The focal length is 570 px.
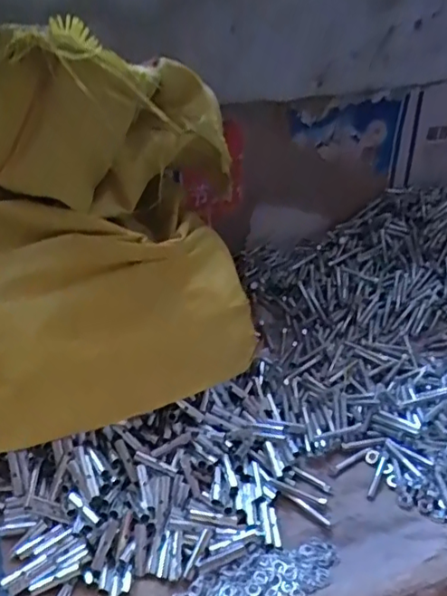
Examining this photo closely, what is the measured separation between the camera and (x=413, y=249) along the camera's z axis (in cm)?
91.0

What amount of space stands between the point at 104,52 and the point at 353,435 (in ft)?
1.44

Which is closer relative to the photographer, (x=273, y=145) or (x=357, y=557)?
(x=357, y=557)

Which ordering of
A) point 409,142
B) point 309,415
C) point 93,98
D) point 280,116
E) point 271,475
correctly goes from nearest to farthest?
point 93,98
point 271,475
point 309,415
point 280,116
point 409,142

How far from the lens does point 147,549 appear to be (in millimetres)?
481

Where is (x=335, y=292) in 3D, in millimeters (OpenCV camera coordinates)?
(165, -7, 841)

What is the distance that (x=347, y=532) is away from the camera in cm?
50.1

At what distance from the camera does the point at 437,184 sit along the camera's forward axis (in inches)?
39.87

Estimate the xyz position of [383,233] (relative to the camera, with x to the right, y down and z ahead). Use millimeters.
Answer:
(253, -100, 915)

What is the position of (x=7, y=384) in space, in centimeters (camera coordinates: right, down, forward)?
(-20.1, 8.1, 52.3)

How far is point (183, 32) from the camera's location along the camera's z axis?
81.7 centimetres

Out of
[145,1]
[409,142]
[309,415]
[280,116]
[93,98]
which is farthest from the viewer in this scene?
[409,142]

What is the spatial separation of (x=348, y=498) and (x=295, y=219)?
0.53 m

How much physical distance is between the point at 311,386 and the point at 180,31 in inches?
20.37

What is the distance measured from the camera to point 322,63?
852mm

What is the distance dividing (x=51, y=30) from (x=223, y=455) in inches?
15.63

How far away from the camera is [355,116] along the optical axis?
89.0cm

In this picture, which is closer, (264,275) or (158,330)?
(158,330)

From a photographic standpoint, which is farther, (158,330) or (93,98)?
(158,330)

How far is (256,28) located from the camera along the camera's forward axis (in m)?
0.81

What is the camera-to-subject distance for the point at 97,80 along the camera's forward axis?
465 mm

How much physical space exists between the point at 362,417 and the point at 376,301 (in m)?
0.24

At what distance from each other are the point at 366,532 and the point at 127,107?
43.4 cm
